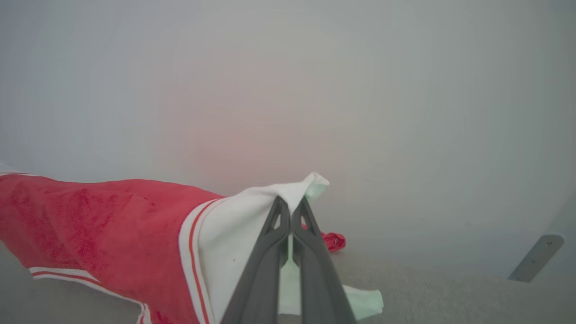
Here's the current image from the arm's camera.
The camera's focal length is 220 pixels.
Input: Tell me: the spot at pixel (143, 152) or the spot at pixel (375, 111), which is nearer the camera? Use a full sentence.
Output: Comparing the spot at pixel (143, 152) and the spot at pixel (375, 111), the smaller distance from the camera belongs to the spot at pixel (375, 111).
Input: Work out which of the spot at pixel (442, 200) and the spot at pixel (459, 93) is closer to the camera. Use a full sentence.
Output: Depth-wise, of the spot at pixel (442, 200) and the spot at pixel (459, 93), the nearer is the spot at pixel (459, 93).
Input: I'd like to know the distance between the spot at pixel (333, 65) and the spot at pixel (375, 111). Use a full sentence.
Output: distance from the spot at pixel (333, 65) to the spot at pixel (375, 111) is roughly 3.0 inches
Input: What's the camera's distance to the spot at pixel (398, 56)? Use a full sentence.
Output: The scene depth at the spot at pixel (398, 56) is 9.4 inches.
